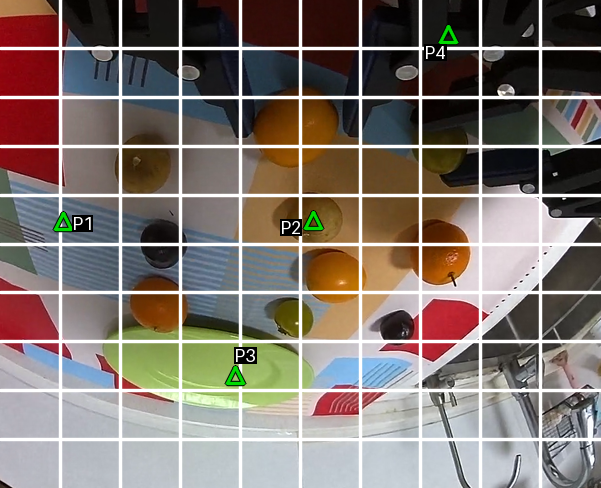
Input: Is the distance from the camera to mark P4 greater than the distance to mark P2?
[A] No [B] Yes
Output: A
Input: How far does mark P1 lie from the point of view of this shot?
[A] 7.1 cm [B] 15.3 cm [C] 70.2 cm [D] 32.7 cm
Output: B
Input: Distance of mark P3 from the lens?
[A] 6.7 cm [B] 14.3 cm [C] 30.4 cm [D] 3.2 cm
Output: C
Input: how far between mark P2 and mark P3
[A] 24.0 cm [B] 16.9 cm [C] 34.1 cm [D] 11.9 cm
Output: A
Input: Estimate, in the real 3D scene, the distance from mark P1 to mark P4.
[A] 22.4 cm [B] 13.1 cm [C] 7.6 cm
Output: A
